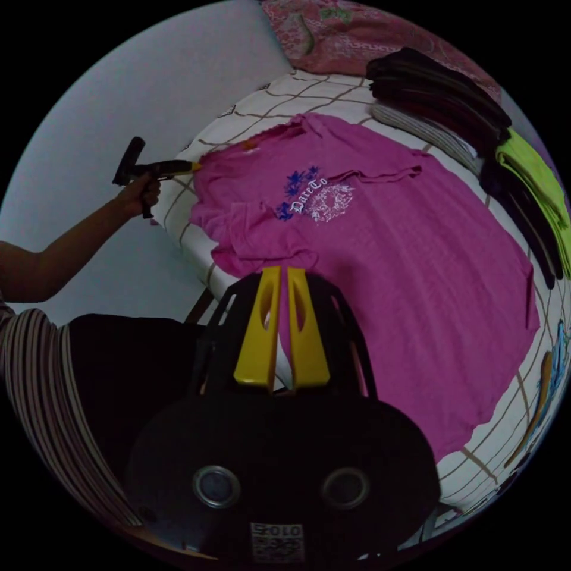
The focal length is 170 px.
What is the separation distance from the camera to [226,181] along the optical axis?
1.465ft

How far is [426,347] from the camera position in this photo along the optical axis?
0.774 feet

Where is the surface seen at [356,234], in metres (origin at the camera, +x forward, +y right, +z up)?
(0.302, 0.138, 0.118)

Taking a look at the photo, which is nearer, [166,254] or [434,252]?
[434,252]

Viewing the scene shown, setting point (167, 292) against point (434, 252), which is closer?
point (434, 252)

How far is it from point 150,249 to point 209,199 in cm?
73.7

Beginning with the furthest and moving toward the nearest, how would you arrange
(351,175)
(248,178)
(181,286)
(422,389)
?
1. (181,286)
2. (248,178)
3. (351,175)
4. (422,389)

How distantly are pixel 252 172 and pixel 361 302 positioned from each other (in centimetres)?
46.9

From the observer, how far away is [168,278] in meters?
1.068

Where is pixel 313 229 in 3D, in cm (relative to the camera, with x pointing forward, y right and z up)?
(33.4, 5.7, 13.5)

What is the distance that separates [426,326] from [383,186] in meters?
0.302

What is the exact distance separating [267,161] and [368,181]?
0.994ft

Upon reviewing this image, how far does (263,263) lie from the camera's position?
1.185 feet

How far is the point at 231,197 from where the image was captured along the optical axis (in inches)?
16.84

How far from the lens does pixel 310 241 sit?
334mm

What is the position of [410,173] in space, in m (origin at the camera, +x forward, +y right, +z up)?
(0.258, 0.284, 0.275)

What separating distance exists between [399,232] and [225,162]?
0.569 metres

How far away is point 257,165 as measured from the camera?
41.9cm

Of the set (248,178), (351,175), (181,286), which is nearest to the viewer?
(351,175)

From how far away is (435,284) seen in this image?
9.44 inches

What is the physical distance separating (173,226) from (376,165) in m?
0.742

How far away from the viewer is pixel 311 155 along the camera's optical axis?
359 mm

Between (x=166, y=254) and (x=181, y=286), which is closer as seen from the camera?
(x=166, y=254)
